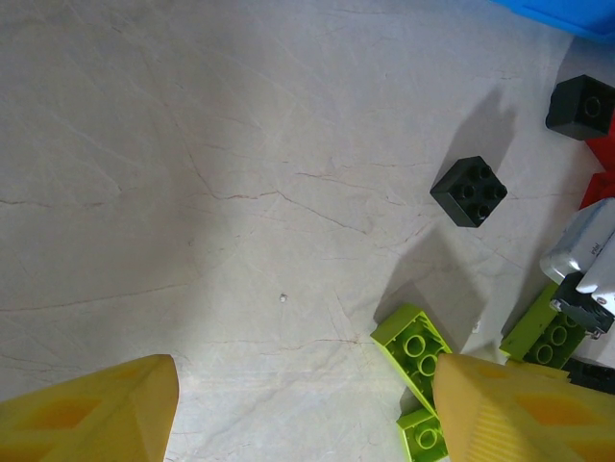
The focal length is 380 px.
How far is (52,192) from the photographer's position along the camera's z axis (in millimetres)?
186

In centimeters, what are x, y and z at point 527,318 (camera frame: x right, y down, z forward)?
(15.4, 5.9, 25.5)

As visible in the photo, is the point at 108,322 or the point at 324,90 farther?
the point at 324,90

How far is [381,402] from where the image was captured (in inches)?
9.45

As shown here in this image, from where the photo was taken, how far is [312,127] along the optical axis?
8.56 inches

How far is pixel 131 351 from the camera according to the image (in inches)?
7.87

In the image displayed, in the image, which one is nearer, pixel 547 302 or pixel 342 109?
pixel 342 109

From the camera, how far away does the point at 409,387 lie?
0.23 meters

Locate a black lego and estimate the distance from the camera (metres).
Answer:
[469, 191], 0.222 metres

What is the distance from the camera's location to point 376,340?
222 millimetres

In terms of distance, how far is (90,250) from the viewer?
19.2cm

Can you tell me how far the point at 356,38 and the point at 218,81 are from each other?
0.280 ft

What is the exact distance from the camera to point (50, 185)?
0.608 feet

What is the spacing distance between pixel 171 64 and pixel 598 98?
264 millimetres

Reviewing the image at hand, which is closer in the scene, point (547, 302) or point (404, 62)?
point (404, 62)

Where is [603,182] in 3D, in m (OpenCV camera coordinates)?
(0.215, -0.035, 0.266)

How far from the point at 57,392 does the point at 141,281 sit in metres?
0.13

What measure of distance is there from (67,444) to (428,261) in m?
0.22
